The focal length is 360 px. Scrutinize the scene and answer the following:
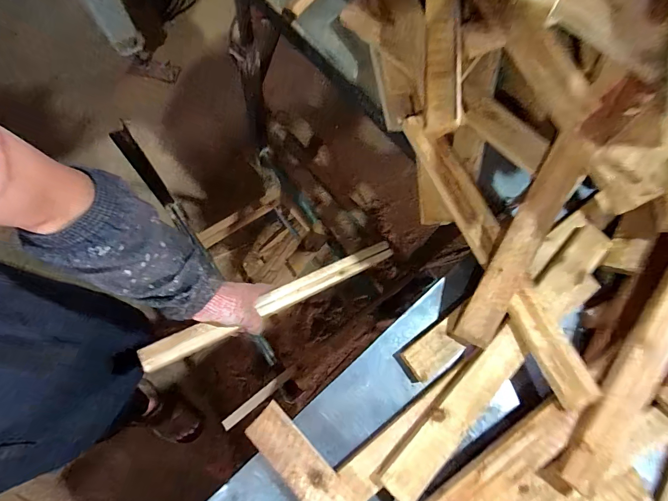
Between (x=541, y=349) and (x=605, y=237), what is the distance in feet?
0.796

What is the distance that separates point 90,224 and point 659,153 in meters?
0.597

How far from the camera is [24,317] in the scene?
48.6 cm

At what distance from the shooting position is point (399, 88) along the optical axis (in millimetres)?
627

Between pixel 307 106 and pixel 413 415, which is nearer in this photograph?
pixel 413 415

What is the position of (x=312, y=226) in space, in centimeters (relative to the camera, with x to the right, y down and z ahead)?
(-4.9, -5.6, 82.6)

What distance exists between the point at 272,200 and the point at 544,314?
2.563 ft

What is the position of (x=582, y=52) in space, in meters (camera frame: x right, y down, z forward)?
(0.356, -0.284, 0.508)

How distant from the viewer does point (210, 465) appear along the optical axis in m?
1.011

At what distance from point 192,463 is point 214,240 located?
2.098 feet

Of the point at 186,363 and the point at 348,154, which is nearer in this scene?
the point at 186,363

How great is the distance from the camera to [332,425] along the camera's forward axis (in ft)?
1.583

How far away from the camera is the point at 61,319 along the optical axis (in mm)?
534

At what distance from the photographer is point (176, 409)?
3.465 ft

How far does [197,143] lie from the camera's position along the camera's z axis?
1374 millimetres

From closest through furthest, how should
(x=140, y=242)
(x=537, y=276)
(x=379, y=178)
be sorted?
(x=140, y=242)
(x=537, y=276)
(x=379, y=178)

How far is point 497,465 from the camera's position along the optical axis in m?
0.449

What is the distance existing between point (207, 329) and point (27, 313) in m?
0.237

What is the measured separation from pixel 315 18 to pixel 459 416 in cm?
77.8

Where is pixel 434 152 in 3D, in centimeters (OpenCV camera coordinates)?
(16.5, -16.1, 58.5)

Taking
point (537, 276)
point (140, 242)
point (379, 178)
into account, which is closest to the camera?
point (140, 242)

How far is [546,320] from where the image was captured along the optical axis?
0.503m
